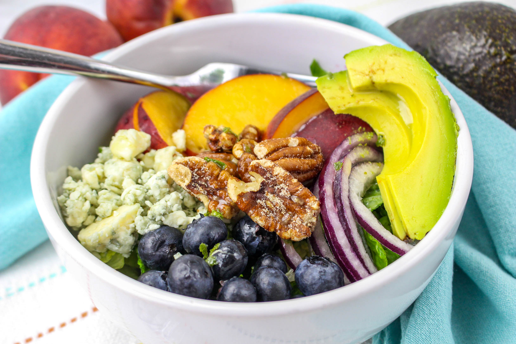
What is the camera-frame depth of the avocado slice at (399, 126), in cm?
30.4
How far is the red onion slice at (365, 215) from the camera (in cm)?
29.7
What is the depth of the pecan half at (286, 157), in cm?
30.9
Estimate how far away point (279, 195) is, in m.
0.297
